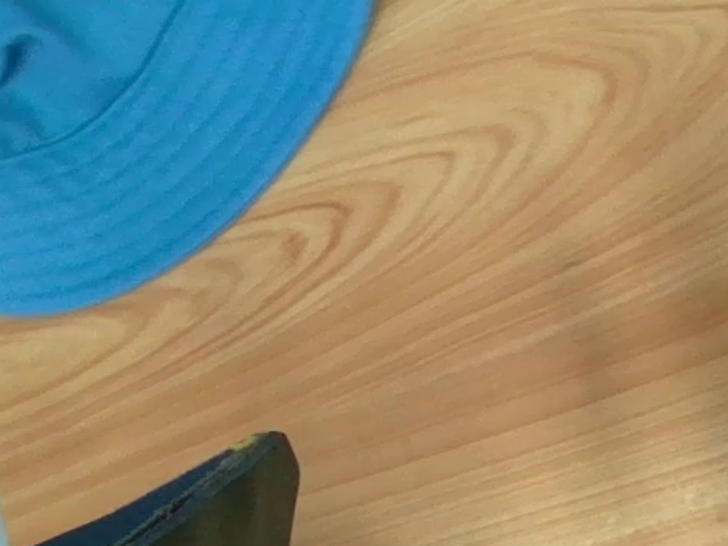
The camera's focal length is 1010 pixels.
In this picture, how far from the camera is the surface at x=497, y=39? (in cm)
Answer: 27.6 centimetres
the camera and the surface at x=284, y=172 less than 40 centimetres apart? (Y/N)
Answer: Y
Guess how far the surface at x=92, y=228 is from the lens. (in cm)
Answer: 34.0 centimetres
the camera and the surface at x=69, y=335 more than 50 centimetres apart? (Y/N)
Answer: N
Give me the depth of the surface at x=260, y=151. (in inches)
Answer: 12.2 inches
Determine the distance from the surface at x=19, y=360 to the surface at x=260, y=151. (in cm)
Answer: 11.6 centimetres
